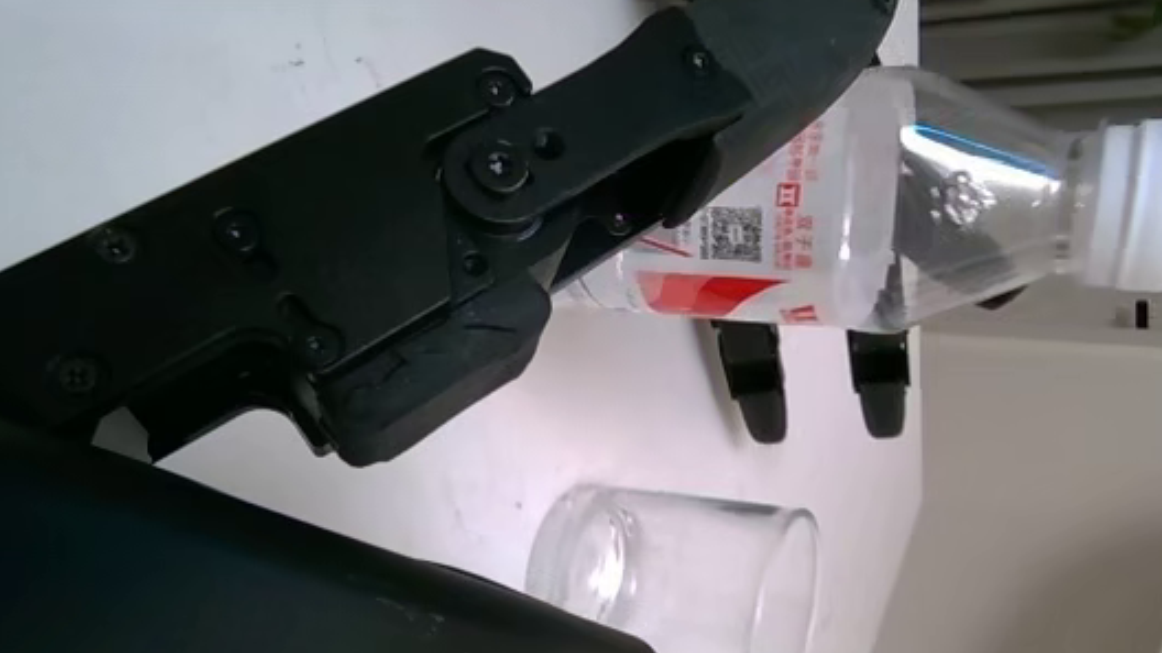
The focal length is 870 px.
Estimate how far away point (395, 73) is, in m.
0.20
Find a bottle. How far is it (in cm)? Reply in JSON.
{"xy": [923, 203], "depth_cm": 15.4}
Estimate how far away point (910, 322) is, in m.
0.17
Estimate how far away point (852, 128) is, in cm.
15.5
